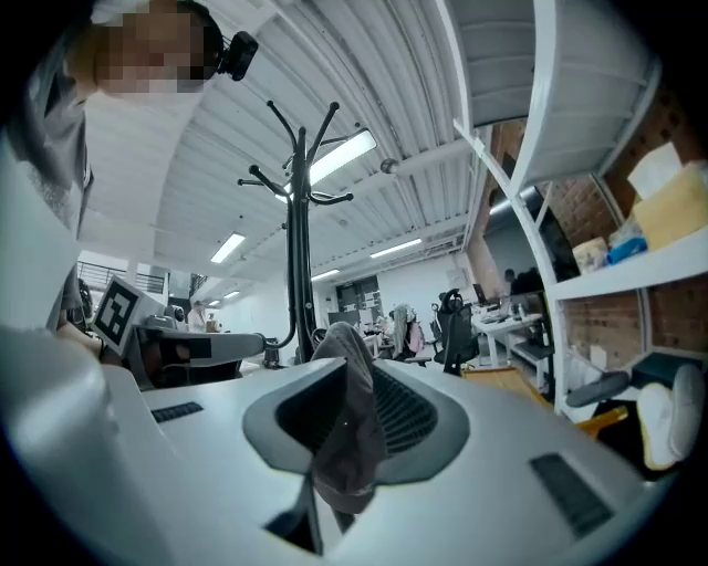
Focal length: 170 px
Report the depth value at the stand located at <295, 243>. Use cm. Round it. Digits only. Don't guess: give "not visible" if it isn't shown. -> 33
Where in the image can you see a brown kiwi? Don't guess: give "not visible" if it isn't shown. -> not visible
